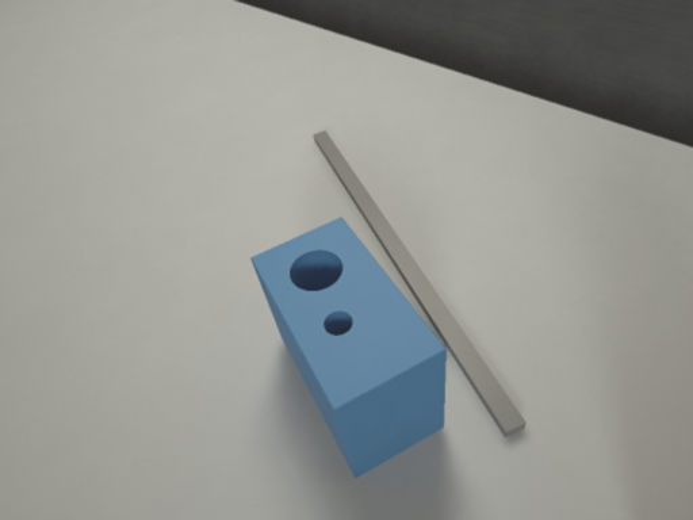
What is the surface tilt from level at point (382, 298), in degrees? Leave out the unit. 0
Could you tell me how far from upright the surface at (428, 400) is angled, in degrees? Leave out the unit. 0
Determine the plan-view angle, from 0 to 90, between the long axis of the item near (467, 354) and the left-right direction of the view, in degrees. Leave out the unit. 68
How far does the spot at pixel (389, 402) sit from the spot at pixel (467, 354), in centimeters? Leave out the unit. 8
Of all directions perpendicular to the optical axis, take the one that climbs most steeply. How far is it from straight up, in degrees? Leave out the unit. 48
